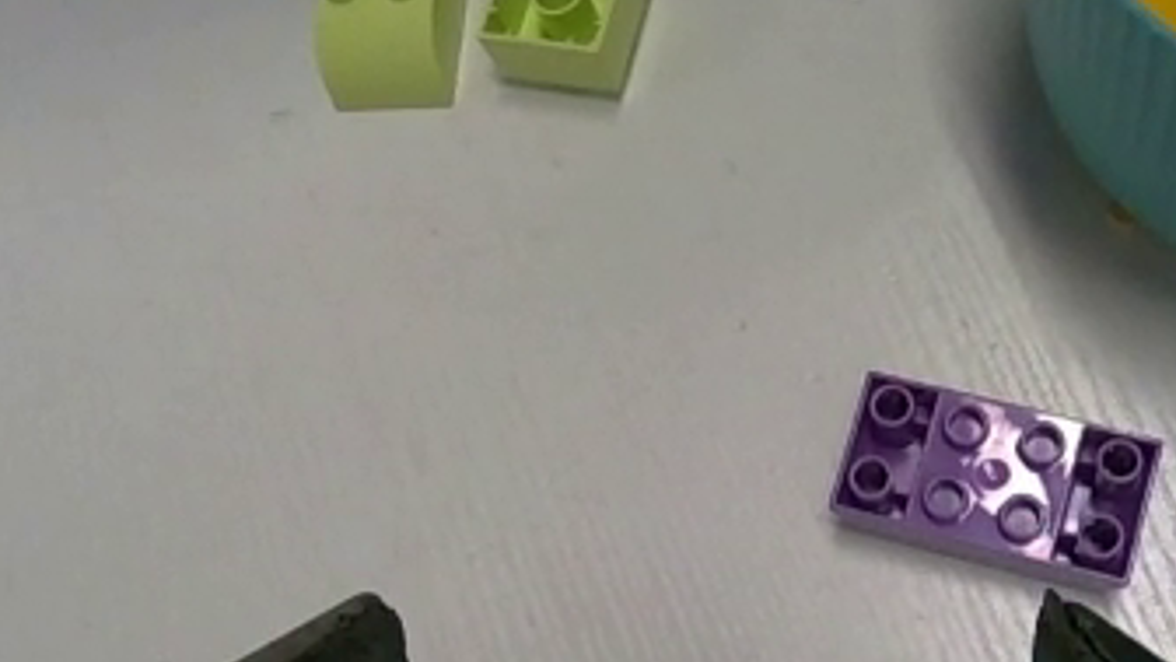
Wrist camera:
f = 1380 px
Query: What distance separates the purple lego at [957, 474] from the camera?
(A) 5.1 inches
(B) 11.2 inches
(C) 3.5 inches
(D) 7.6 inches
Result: (B) 11.2 inches
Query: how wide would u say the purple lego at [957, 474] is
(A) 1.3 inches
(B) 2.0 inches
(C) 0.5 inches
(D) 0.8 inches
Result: (A) 1.3 inches
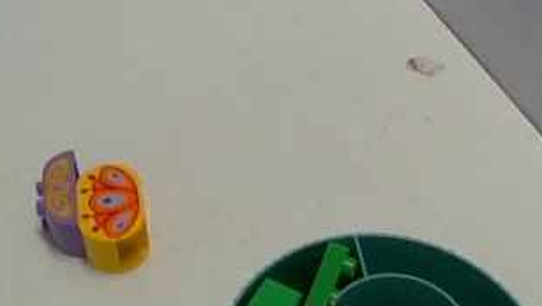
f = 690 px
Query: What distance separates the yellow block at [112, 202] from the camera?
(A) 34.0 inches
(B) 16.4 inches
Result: (B) 16.4 inches
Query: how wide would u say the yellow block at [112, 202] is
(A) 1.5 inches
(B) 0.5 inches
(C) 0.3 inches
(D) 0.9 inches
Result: (A) 1.5 inches
